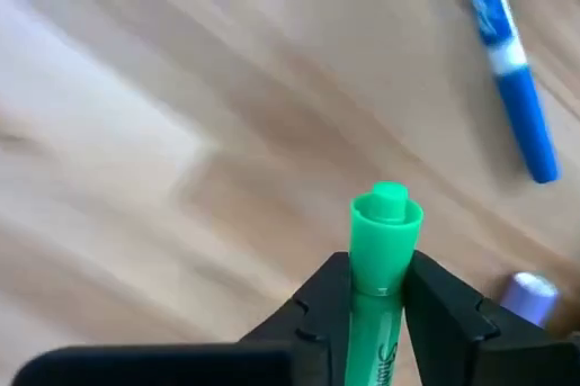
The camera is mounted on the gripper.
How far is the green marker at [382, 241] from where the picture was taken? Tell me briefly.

Its depth is about 8.5 centimetres.

